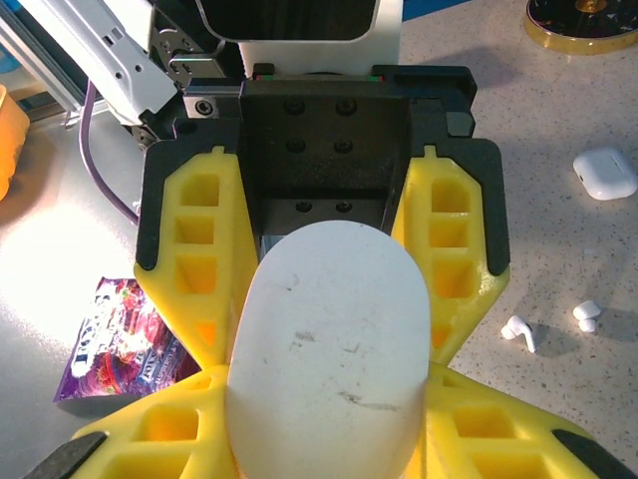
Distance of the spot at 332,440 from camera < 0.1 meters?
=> yes
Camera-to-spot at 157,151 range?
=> roughly 0.110 meters
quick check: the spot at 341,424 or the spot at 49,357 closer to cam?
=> the spot at 341,424
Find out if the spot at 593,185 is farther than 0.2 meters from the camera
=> yes
